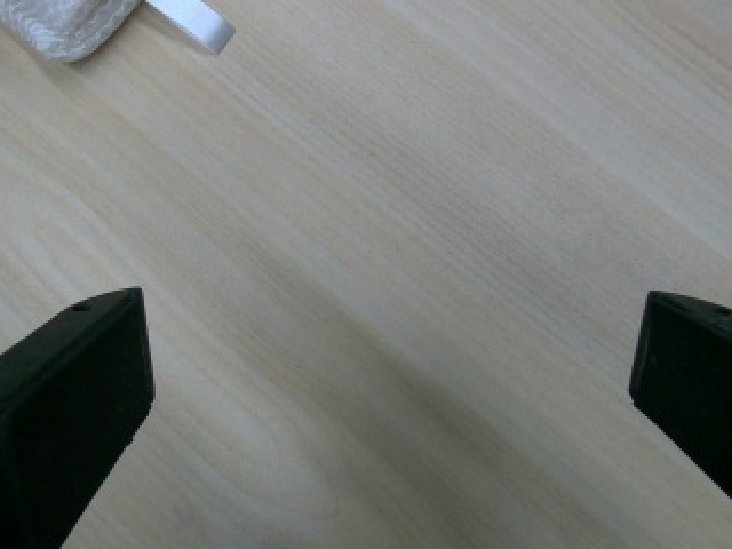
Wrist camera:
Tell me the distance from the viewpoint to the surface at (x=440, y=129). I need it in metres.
0.153 metres
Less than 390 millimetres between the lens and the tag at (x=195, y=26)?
yes
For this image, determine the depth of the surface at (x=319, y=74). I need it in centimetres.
15.4 centimetres
